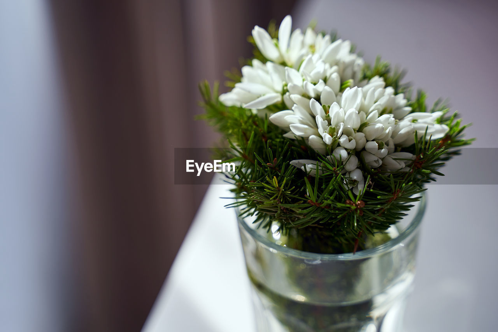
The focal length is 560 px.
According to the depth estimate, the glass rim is 22.0 centimetres from the camera.
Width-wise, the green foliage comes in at 8.8 centimetres.
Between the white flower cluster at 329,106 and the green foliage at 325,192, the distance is 3.6 centimetres.
